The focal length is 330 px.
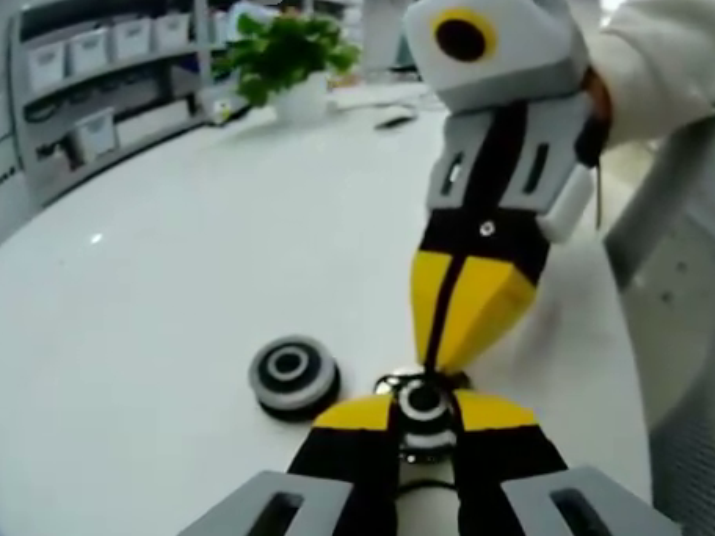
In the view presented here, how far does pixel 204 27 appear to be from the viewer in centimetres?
181.9

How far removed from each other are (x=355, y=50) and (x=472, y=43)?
2.308ft

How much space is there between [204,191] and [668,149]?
538mm

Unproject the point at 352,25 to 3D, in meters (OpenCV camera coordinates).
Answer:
(-0.209, -3.112, 3.515)

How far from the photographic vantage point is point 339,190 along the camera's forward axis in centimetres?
36.8

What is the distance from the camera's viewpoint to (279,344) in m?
0.16

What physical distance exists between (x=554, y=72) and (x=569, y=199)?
55mm

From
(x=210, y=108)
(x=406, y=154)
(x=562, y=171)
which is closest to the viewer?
(x=562, y=171)

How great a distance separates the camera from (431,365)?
0.13 metres

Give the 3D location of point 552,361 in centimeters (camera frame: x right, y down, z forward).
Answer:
(9.9, 5.1, 14.8)

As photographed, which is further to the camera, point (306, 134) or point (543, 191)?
point (306, 134)

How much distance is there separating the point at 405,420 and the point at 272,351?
0.239ft

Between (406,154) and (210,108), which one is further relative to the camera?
(210,108)

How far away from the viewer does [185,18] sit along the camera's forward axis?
5.280 ft

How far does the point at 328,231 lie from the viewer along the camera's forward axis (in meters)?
0.29

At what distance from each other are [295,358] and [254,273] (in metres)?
0.12

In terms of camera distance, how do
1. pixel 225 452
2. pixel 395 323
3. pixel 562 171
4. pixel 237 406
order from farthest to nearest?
pixel 395 323 > pixel 237 406 > pixel 225 452 > pixel 562 171

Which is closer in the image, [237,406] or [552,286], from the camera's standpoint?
[237,406]

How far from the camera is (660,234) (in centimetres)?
17.9

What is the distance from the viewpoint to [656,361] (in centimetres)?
81.6

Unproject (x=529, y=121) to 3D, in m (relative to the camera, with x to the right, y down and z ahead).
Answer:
(0.074, -0.065, 0.123)

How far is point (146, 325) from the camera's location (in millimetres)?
212

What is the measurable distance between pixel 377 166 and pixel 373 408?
1.208 feet
